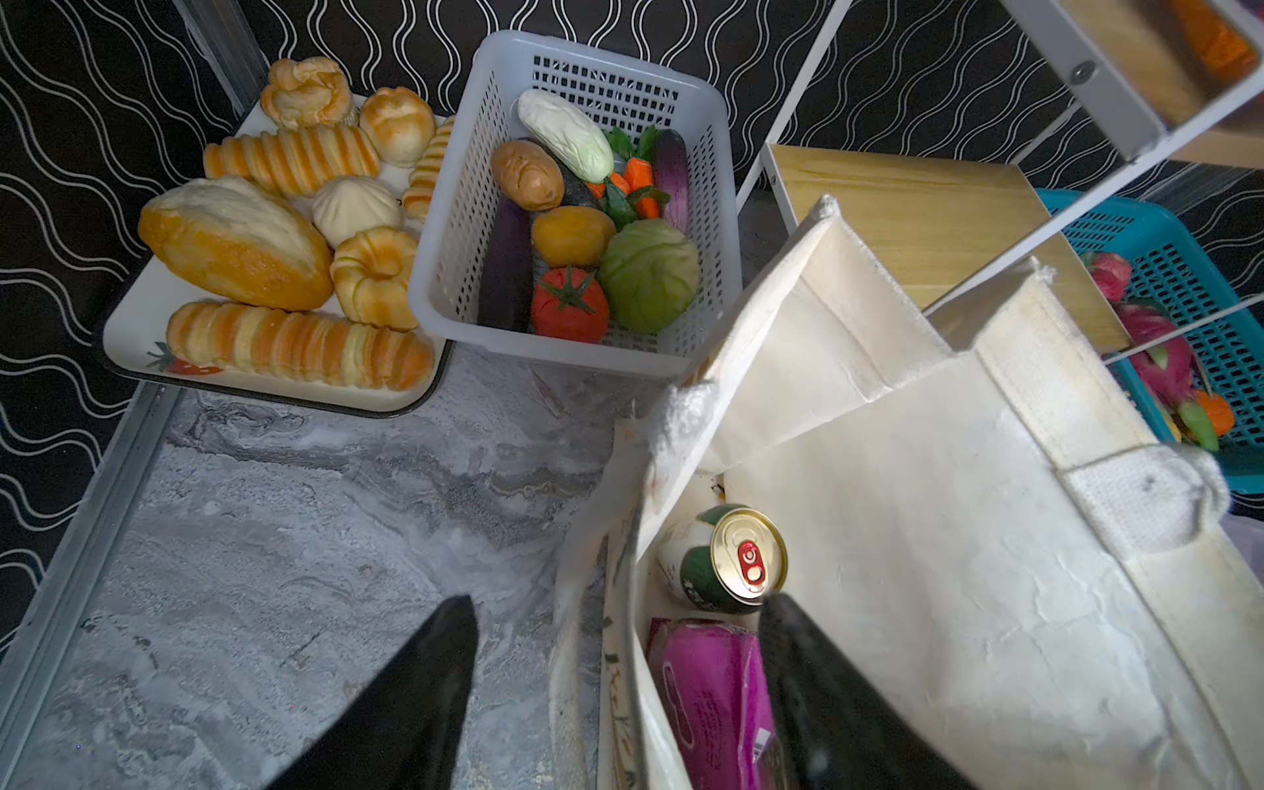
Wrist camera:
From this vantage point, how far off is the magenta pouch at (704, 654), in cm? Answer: 22.9 centimeters
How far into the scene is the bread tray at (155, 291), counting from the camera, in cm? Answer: 36.7 centimeters
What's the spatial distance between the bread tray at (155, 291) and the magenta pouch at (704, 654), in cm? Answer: 49.4 centimeters
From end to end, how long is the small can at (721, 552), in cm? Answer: 8.9 centimeters
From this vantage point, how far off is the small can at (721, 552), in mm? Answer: 283 millimeters
